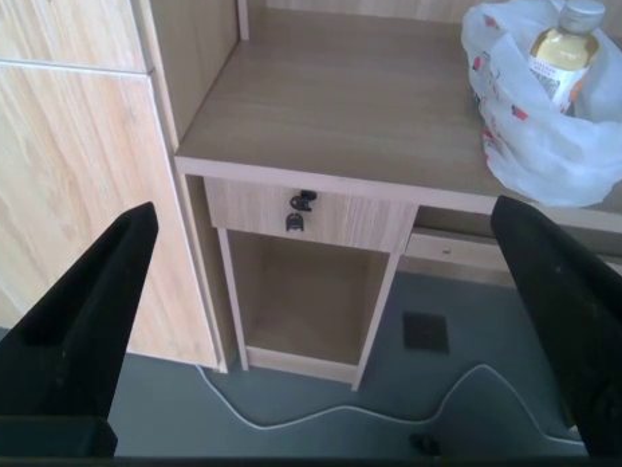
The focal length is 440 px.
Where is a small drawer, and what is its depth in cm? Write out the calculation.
Position in the image: (351, 220)
Endpoints: (208, 201), (411, 229)
Size in pixels = √((411 - 208)² + (229 - 201)²) = 205 px
Actual size ≈ 28.6 cm
Distance = focal length · actual size / size in pixels = 440 · 28.6 / 205 = 61.4 cm
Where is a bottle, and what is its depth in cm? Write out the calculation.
Position in the image: (566, 46)
Endpoints: (539, 36), (591, 63)
Size in pixels = √((591 - 539)² + (63 - 36)²) = 59 px
Actual size ≈ 6.3 cm
Distance = focal length · actual size / size in pixels = 440 · 6.3 / 59 = 47.0 cm
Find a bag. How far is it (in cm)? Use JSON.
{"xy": [559, 156], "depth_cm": 47.0}
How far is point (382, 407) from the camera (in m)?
1.019
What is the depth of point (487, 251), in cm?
60.2
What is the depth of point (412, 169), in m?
0.548
